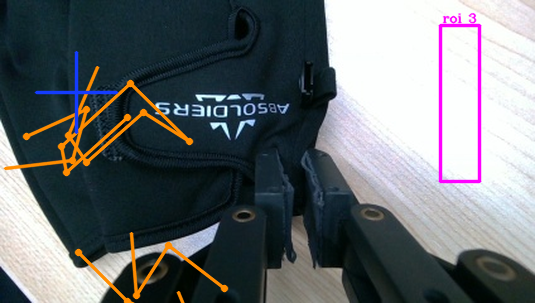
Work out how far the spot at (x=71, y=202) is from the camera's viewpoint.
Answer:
Estimated at 89 mm.
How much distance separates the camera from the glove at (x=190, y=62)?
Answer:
77 mm.
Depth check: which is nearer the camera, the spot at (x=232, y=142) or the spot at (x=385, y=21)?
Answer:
Going with the spot at (x=232, y=142).
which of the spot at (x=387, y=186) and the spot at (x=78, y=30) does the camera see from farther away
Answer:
The more distant is the spot at (x=387, y=186).
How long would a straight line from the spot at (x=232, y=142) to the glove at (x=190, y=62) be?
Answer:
They're about 26 mm apart.
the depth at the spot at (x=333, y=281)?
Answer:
I'd estimate 111 mm.
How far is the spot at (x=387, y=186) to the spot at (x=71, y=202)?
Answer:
Close to 116 mm.
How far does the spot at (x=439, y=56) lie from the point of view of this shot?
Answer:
Approximately 115 mm.
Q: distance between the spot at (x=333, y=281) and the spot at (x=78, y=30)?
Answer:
roughly 121 mm
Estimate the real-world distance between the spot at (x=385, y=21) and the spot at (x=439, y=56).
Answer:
About 27 mm.
